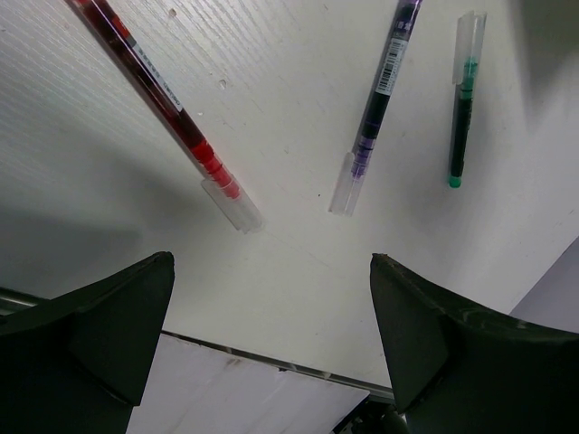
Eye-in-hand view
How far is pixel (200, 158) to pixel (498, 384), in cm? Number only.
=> 14.4
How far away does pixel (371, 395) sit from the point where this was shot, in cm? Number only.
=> 49.0
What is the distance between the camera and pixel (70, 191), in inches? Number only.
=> 5.9
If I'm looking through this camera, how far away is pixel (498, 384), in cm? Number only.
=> 6.0
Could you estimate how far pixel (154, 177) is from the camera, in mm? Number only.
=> 167
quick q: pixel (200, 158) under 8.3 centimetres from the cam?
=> No
